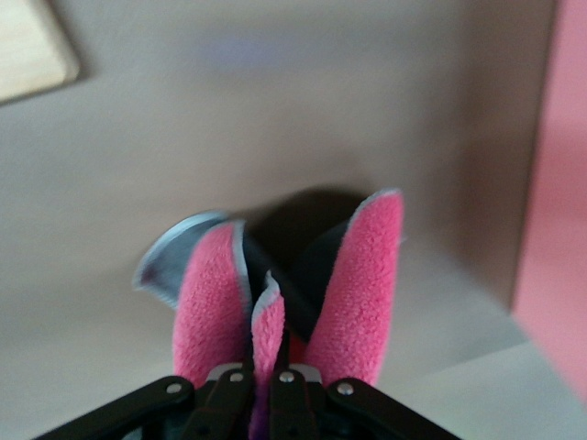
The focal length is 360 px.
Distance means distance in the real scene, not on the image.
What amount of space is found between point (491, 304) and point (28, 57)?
35.6 centimetres

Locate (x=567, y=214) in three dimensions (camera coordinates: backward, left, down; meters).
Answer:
(-0.225, -0.174, -0.005)

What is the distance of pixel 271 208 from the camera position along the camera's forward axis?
8.75 inches

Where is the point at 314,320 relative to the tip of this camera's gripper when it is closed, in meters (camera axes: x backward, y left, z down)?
(-0.006, -0.020, -0.013)

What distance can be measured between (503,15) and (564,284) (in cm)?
18.0

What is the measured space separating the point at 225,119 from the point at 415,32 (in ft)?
0.368

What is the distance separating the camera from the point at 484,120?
222 mm

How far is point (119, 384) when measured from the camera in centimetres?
26.7

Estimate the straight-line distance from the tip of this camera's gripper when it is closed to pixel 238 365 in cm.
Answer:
3.5

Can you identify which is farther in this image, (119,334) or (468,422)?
(468,422)

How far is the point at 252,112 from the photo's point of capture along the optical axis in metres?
0.192

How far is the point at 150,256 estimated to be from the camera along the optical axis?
0.221 meters

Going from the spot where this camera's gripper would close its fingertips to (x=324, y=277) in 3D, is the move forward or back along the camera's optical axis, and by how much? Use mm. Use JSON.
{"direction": "forward", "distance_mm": 62}

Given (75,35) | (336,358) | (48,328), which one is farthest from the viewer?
(48,328)

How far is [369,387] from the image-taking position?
0.366 ft

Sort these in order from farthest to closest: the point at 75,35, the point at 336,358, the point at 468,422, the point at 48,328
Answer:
the point at 468,422 → the point at 48,328 → the point at 75,35 → the point at 336,358

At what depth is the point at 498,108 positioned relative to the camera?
0.721 feet

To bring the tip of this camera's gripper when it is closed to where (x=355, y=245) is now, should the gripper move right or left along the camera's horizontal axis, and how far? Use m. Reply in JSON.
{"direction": "right", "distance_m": 0.040}

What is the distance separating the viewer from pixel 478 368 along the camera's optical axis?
349mm

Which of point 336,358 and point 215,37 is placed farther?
point 215,37

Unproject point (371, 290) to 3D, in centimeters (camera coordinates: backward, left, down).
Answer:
(-15.3, -3.2, 3.0)

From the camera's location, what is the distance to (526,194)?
0.256 m

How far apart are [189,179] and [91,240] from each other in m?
0.070

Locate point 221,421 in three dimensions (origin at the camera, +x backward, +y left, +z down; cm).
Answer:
(-8.9, 1.9, 5.1)

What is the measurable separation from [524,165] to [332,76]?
0.503ft

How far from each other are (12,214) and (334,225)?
18.7 centimetres

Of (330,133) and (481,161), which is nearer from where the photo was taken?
(330,133)
